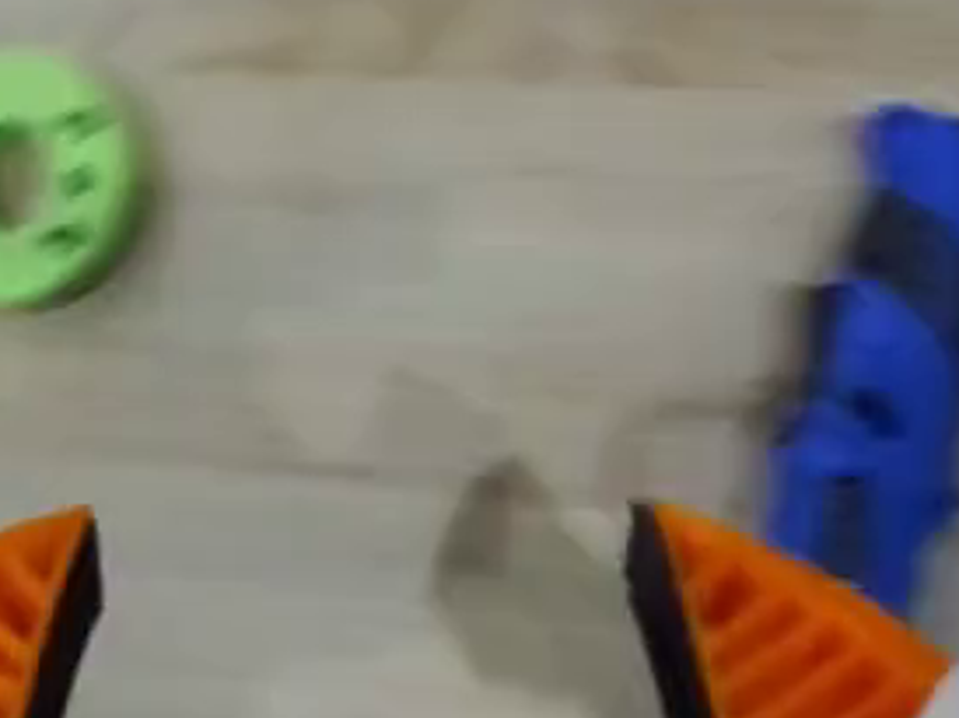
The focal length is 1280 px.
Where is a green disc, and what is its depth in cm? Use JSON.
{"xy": [19, 155], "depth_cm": 46.7}
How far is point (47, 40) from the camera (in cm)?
46.6
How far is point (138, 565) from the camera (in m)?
0.457
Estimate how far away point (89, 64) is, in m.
0.462
